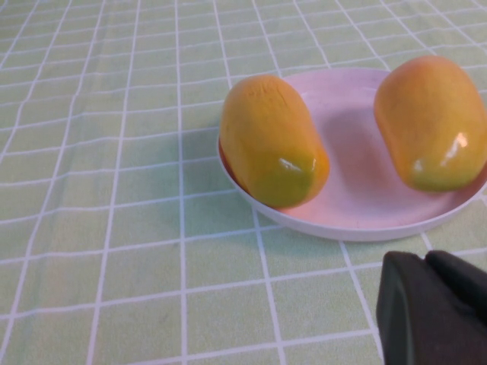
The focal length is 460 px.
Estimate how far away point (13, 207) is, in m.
0.33
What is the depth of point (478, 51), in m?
0.44
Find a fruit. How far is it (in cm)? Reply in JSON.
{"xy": [275, 153], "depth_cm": 26.9}
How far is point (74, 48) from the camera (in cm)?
52.8
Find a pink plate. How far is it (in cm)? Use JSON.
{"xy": [364, 203], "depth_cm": 30.0}
